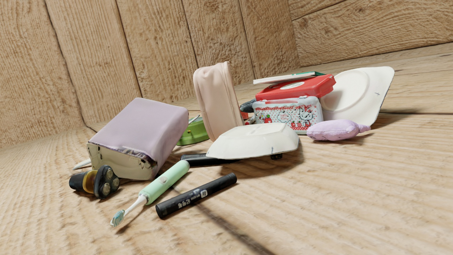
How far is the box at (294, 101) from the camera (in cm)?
74.5
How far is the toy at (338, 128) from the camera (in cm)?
60.5
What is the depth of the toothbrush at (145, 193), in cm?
52.9
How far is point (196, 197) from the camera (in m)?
0.467
